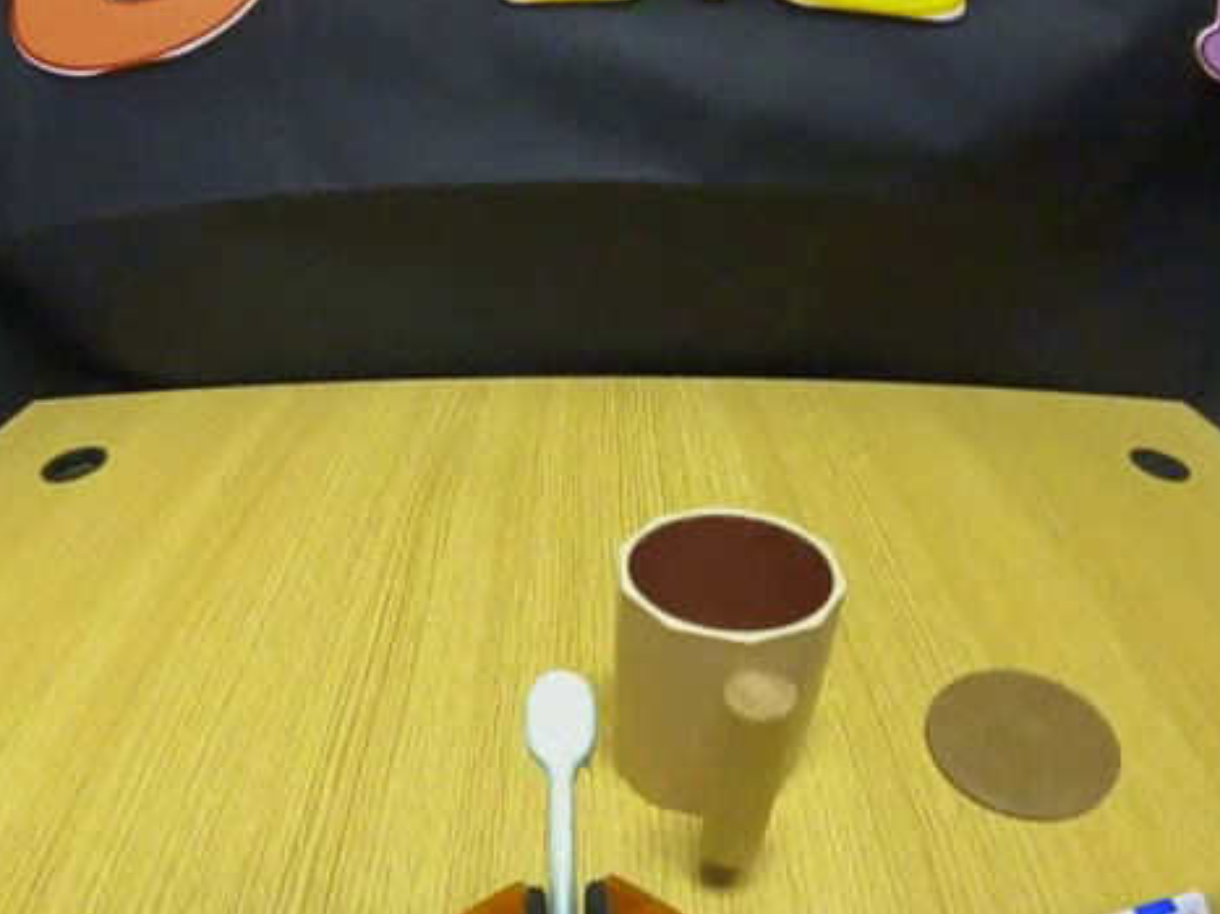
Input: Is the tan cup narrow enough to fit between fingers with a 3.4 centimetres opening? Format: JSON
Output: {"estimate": false}
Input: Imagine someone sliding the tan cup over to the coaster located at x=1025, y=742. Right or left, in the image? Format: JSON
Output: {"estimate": "right"}
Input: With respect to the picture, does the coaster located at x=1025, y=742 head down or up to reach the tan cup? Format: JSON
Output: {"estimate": "up"}
